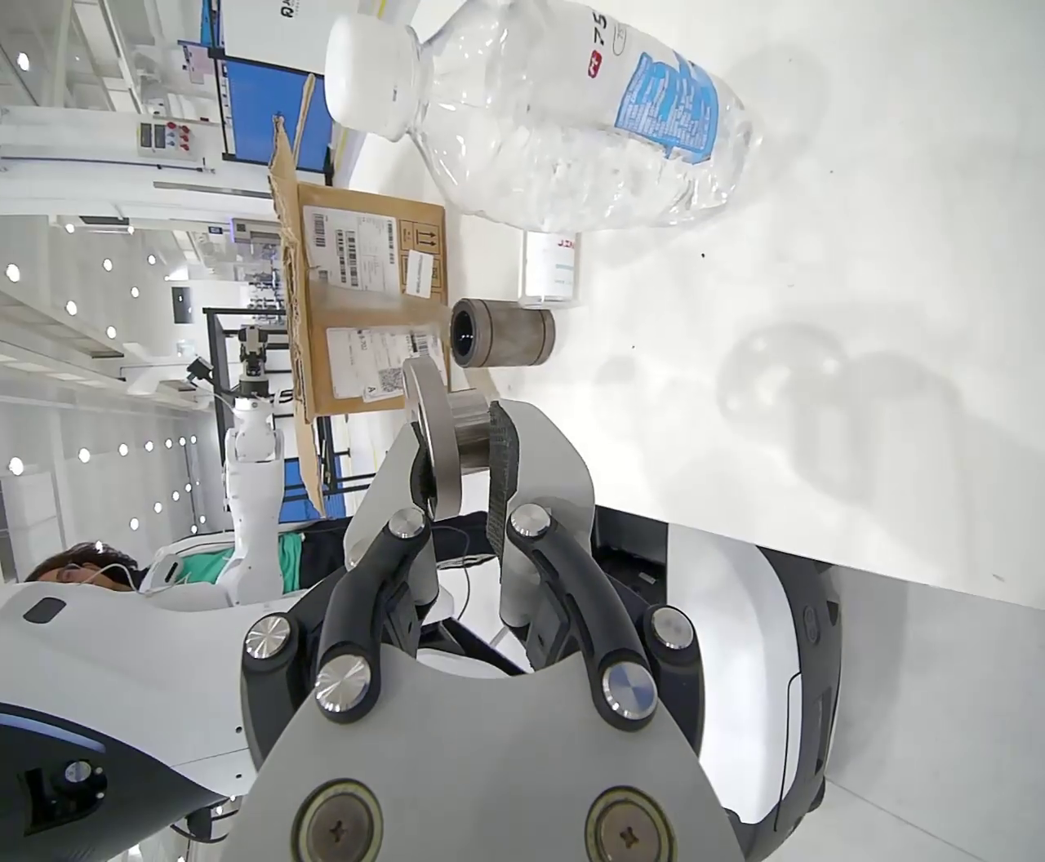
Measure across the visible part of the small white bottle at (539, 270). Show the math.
Physical size ≈ 3.9 cm
Opposite edges: (520, 269), (575, 272)
Apparent size = √((575 - 520)² + (272 - 269)²) = 55 px
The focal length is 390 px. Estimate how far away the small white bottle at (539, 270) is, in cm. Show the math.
Distance from the camera = focal length · physical size / apparent size = 390 · 3.9 / 55 = 27.7 cm
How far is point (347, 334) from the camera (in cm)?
43.0
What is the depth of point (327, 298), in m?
0.416
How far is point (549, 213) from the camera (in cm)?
15.7
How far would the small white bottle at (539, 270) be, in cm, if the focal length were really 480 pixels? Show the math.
Distance from the camera = focal length · physical size / apparent size = 480 · 3.9 / 55 = 34.0 cm
